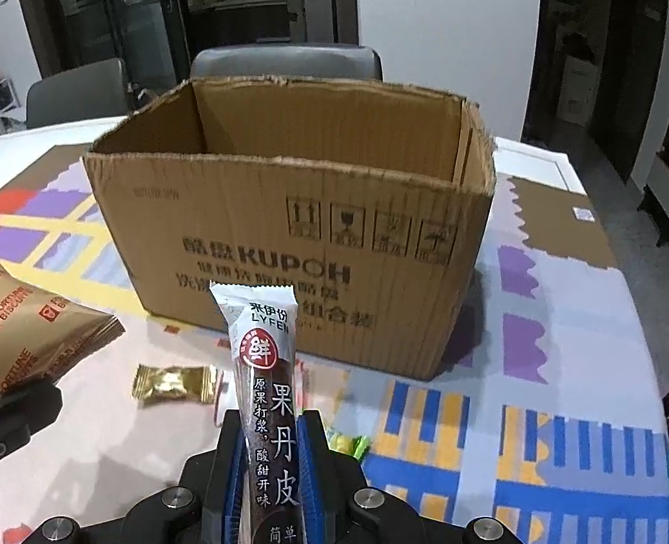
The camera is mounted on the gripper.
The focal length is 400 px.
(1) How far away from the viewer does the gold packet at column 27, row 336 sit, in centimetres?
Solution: About 10.9 centimetres.
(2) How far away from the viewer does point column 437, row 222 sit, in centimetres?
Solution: About 17.3 centimetres.
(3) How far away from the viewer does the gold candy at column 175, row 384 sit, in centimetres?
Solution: About 24.7 centimetres.
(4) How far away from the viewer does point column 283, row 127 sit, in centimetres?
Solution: About 31.4 centimetres.
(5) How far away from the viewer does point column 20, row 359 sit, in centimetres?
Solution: About 10.5 centimetres.
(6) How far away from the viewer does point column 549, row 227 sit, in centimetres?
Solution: About 40.7 centimetres.
